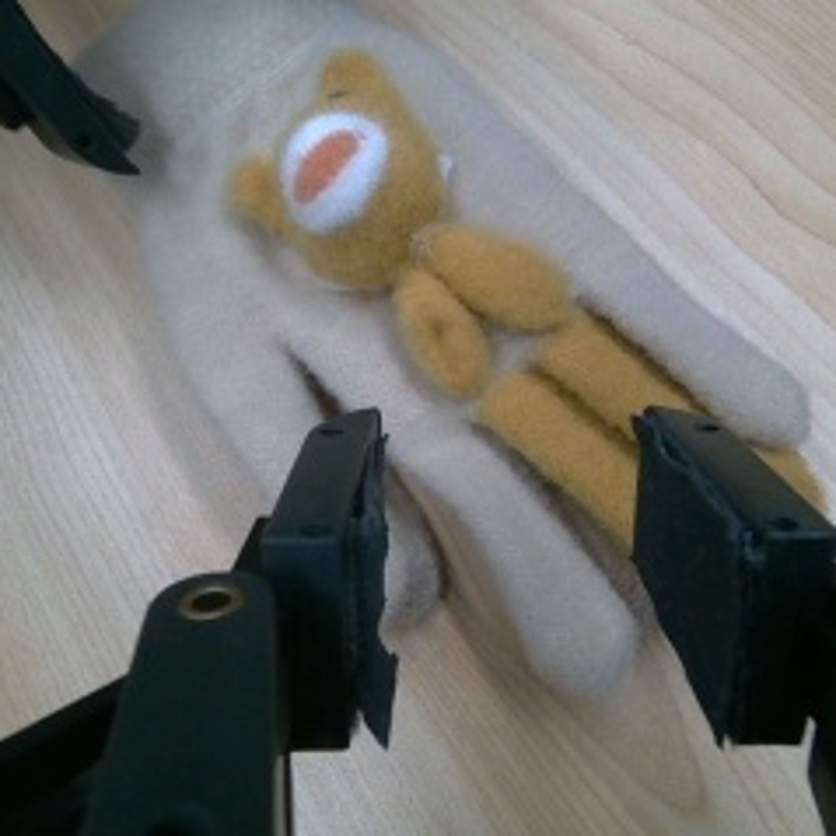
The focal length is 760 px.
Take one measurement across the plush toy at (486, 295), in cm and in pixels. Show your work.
Real size ~ 3.5 cm
Opposite edges: (420, 371), (531, 245)
Size in the image = sqrt((531 - 420)**2 + (371 - 245)**2) = 168 px
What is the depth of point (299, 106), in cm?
16.8
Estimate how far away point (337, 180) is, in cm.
14.2
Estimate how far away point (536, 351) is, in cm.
15.7
